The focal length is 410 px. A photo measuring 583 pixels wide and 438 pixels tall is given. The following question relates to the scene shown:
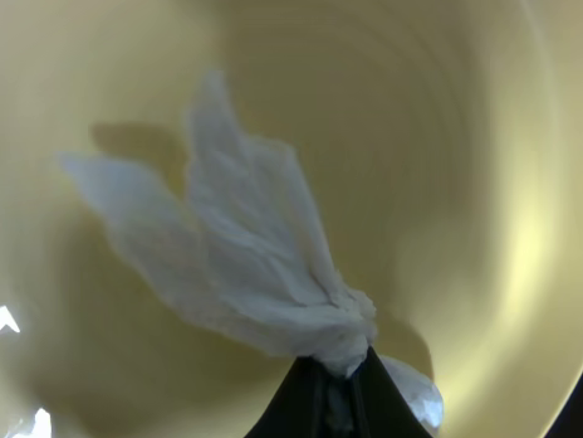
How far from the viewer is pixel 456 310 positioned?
11.7cm

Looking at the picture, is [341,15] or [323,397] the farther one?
[341,15]

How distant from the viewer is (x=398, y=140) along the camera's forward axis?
106mm

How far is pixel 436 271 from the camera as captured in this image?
0.377 ft

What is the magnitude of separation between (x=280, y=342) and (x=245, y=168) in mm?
41

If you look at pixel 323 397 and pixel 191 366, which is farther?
pixel 191 366

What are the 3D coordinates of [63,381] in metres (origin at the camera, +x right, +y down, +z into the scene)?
(-0.048, 0.034, 0.090)

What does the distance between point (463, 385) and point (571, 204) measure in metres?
0.061

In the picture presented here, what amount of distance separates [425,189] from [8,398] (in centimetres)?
10.6

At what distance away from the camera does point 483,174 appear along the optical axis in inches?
4.44

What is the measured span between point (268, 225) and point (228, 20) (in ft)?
0.150

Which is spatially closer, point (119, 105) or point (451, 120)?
point (119, 105)

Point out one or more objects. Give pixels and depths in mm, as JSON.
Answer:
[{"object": "plate", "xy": [493, 141], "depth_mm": 109}, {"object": "crumpled white tissue-like scrap", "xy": [243, 259], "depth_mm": 94}]

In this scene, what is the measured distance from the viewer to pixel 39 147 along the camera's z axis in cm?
8.2

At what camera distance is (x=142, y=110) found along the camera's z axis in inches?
3.41

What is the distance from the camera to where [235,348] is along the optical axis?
0.098 meters

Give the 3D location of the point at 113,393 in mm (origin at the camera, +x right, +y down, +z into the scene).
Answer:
(-39, 38, 94)

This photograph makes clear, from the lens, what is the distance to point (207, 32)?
0.290ft
